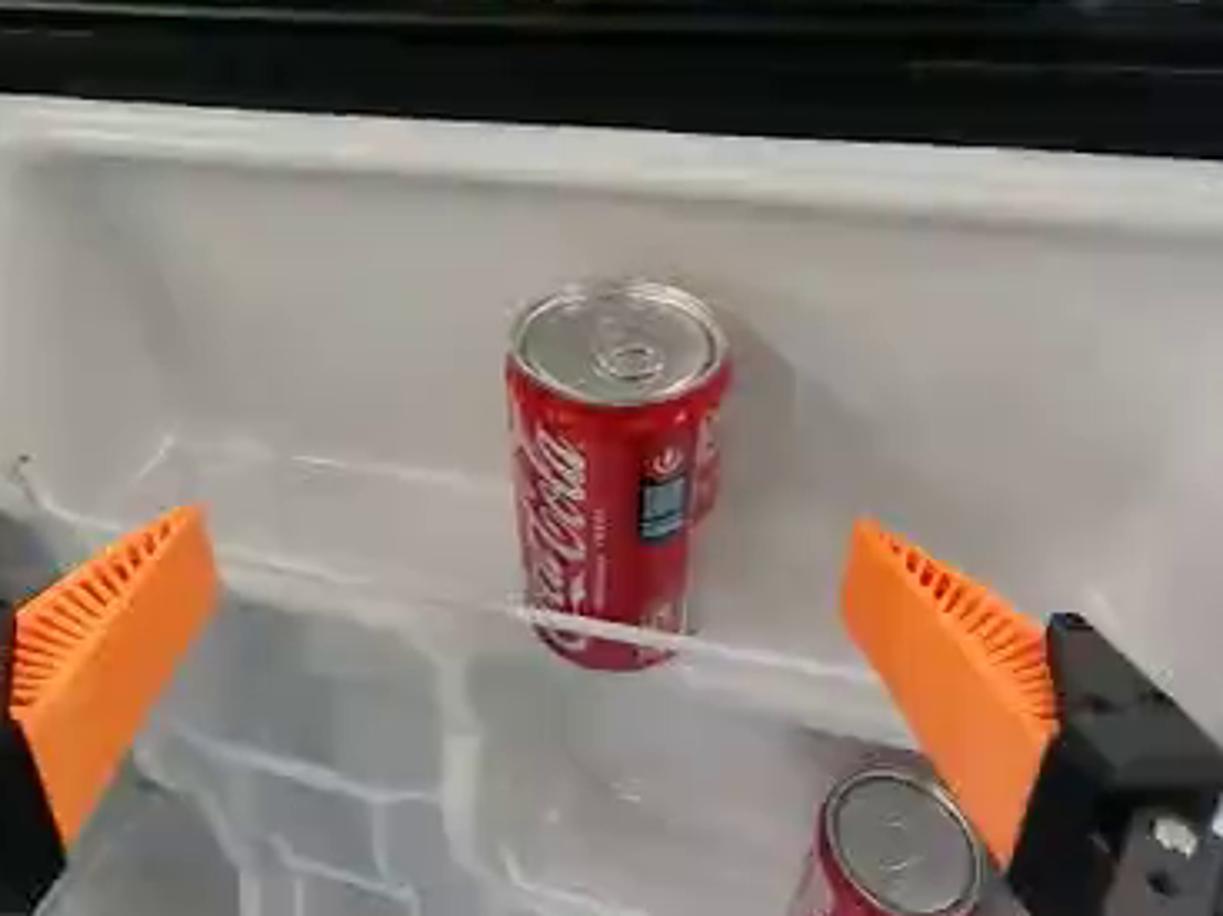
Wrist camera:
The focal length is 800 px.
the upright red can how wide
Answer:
Just about 5 centimetres.
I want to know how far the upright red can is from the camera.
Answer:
That's 19 centimetres.
